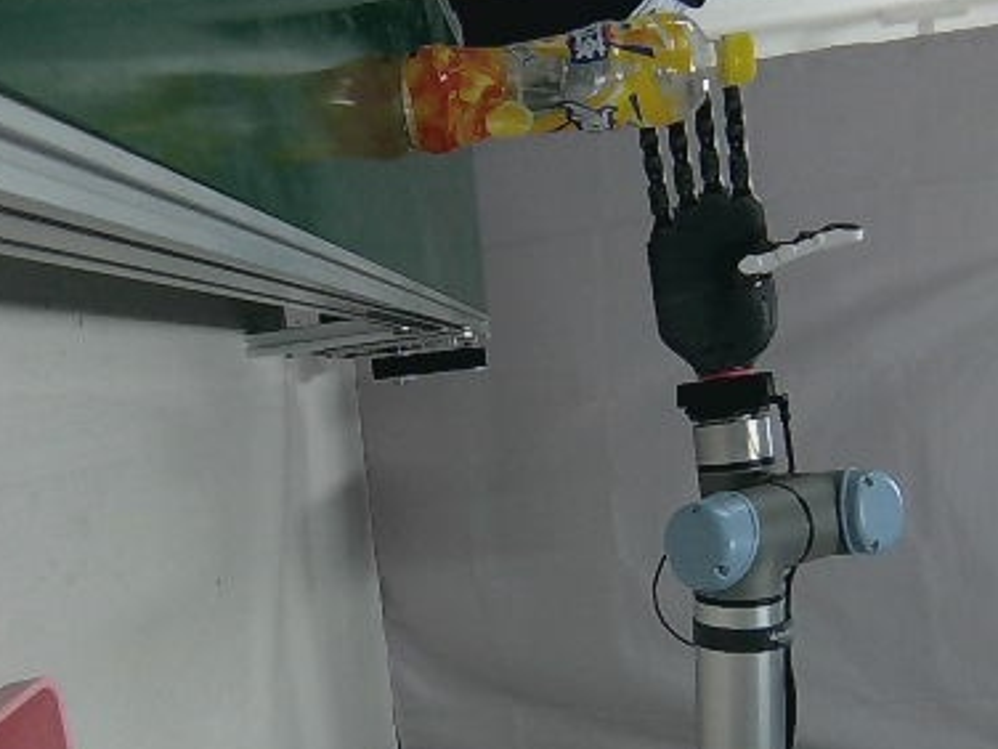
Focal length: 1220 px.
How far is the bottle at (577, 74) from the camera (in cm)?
85.1
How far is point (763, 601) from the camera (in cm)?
100.9
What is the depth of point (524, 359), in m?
1.47
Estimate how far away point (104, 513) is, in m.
0.75
